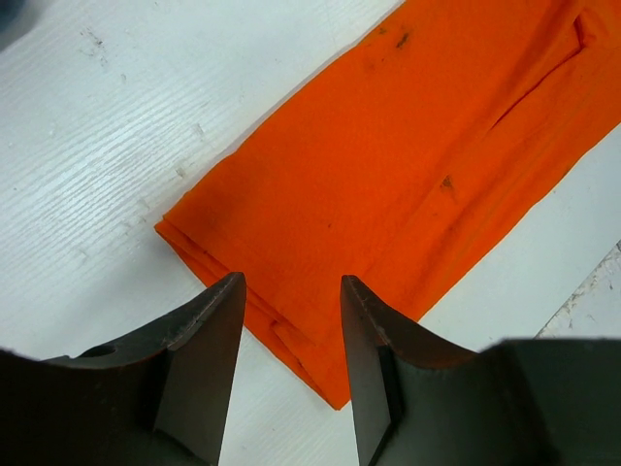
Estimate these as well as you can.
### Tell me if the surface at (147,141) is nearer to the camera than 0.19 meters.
No

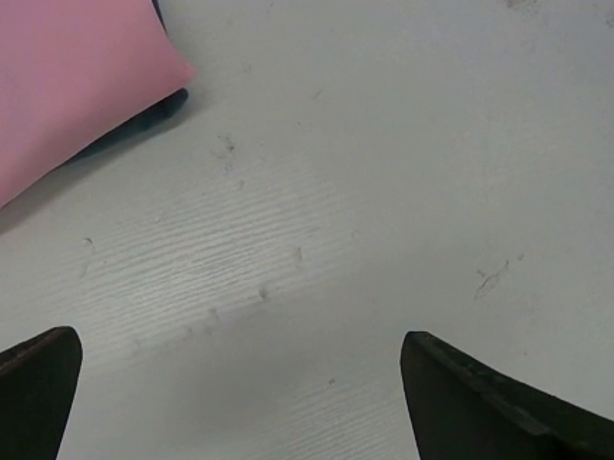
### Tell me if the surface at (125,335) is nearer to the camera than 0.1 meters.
No

